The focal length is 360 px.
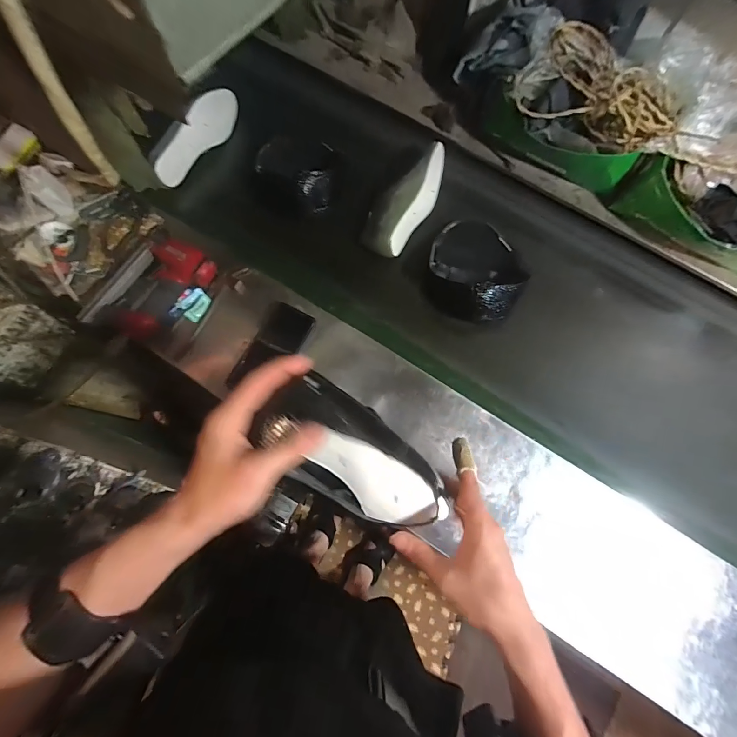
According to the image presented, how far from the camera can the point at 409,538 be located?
0.37 m

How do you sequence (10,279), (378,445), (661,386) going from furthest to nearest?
(661,386), (10,279), (378,445)

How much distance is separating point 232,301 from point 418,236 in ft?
1.21

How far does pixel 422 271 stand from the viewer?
2.302ft

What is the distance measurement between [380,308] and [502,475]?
1.232ft

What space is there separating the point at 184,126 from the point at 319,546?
117.2cm

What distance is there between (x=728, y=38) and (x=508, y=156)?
1.193 ft

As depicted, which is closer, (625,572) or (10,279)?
(625,572)

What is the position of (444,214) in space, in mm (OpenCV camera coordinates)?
(151, -308, 723)

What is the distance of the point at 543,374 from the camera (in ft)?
3.09

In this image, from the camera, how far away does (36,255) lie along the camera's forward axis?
25.13 inches

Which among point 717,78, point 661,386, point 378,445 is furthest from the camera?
point 661,386

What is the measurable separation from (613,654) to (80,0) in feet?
3.50

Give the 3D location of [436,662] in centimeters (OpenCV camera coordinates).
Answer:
(21.5, 92.7, 114.1)

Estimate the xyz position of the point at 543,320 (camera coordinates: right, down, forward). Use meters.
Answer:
(0.440, -0.120, 0.908)

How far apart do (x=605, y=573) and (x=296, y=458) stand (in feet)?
2.33

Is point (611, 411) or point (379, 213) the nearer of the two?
point (379, 213)

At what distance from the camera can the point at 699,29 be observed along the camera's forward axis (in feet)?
2.03

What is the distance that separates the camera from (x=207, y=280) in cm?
61.5

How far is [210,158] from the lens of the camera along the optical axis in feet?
2.48

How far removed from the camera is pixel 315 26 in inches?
32.45

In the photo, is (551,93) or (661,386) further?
(661,386)

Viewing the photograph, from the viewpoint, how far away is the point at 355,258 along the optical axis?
70.2cm
